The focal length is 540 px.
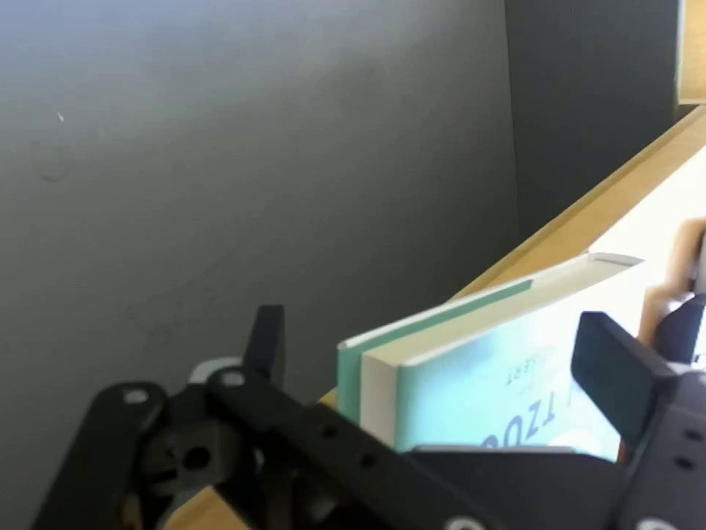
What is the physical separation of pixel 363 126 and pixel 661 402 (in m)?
0.38

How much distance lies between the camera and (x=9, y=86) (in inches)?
10.93

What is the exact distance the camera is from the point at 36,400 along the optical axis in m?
0.32

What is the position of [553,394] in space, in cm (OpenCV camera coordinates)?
(7.0, 4.6, 19.4)

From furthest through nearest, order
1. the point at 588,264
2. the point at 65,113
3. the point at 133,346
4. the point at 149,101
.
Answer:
the point at 133,346 > the point at 149,101 > the point at 65,113 > the point at 588,264

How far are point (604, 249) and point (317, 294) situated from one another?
0.25m

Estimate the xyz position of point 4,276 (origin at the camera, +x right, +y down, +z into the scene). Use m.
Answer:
(-0.196, 0.006, 0.294)

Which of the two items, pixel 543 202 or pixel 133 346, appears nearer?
pixel 133 346

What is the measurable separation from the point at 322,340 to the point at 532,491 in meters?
0.39

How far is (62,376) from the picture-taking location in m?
0.33

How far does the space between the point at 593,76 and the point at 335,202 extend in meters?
0.27

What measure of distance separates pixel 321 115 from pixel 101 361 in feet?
0.79

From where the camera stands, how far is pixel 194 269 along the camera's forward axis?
0.38m

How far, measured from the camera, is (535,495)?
0.285 feet

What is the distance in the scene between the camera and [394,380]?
5.60 inches

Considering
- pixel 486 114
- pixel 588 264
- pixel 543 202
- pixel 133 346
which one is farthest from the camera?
pixel 543 202

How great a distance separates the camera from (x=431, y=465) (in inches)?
3.50

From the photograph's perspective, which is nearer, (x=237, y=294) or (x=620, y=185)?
(x=620, y=185)

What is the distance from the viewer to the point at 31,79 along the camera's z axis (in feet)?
0.93

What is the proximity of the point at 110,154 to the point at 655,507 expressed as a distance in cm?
32.5

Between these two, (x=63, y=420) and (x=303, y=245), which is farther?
(x=303, y=245)

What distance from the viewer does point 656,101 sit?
476 millimetres

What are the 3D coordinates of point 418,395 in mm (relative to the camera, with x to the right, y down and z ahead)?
(17, 35, 146)
